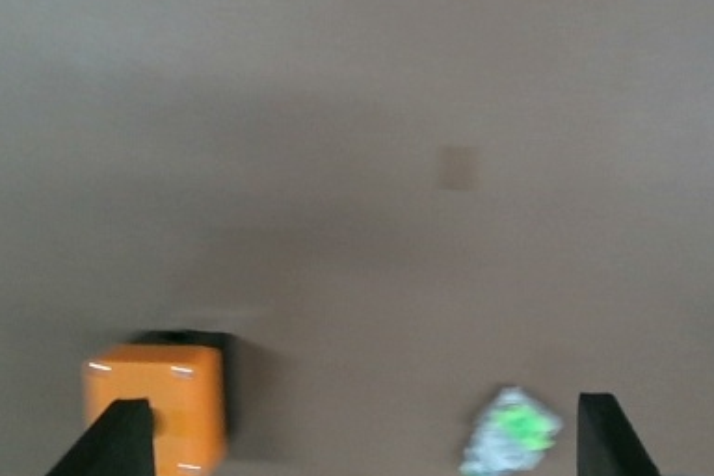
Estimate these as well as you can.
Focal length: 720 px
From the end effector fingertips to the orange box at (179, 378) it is 32.7 cm.
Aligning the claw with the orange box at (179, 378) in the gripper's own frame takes 13.7 cm to the left and 11.1 cm down.
